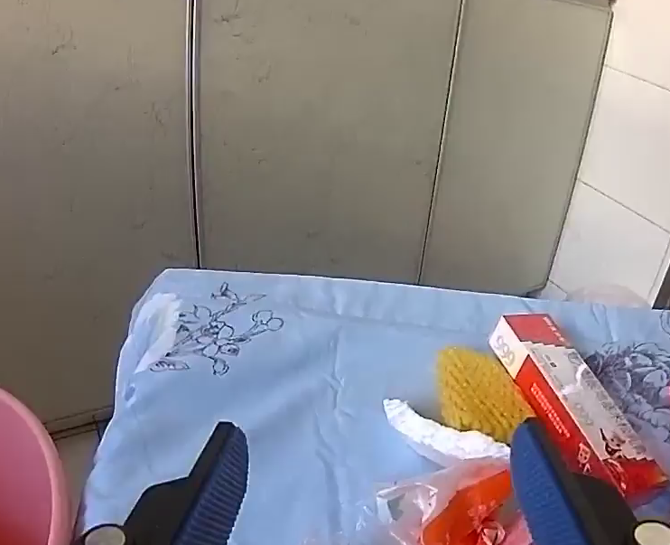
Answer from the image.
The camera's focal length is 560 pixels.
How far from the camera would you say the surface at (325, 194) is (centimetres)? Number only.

81.4

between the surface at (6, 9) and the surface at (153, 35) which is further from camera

surface at (153, 35)

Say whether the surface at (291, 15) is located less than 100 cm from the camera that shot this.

Yep

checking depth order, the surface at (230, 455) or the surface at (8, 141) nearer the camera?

surface at (230, 455)

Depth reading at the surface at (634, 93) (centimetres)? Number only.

89.9

